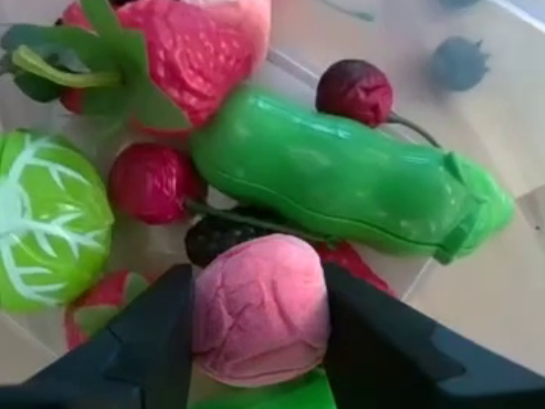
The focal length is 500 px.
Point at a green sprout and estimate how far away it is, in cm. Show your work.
Location: (11, 218)
Opposite edges: (3, 133), (22, 312)
Apparent span = √((22 - 3)² + (312 - 133)²) = 180 px
Actual span ≈ 4.5 cm
Distance from the camera = focal length × actual span / apparent span = 500 × 4.5 / 180 = 12.5 cm
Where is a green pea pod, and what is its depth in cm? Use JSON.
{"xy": [350, 174], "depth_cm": 11.3}
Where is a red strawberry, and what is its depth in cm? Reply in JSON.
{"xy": [173, 54], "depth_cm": 10.9}
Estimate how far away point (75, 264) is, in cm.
12.1
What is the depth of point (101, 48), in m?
0.10
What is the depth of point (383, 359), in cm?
7.1
